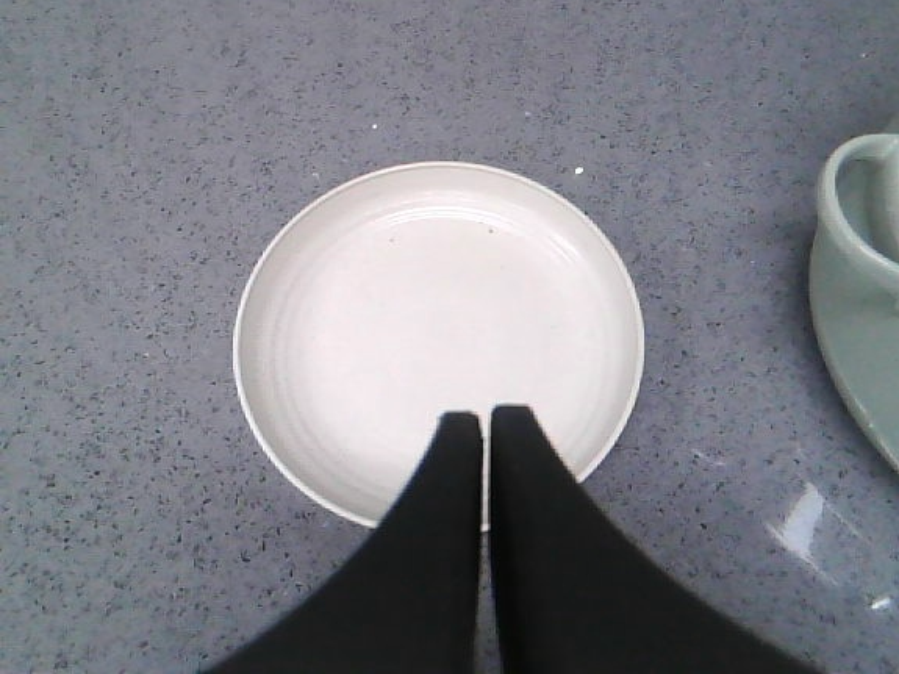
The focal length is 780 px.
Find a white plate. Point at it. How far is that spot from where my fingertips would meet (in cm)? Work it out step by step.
Where the fingertips would meet: at (484, 461), depth: about 12.0 cm
White plate: at (432, 290), depth: about 40.4 cm
Ahead = object depth - fingertip depth = 40.4 - 12.0 = 28.4 cm
Right of the fingertips: about -2.6 cm
Down from the fingertips: about -1.8 cm
Distance = sqrt(ahead^2 + right^2 + down^2) = sqrt(28.4^2 + (-2.6)^2 + (-1.8)^2) = 28.6 cm
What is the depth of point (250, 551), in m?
0.34
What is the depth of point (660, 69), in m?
0.50
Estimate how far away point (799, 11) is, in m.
0.53
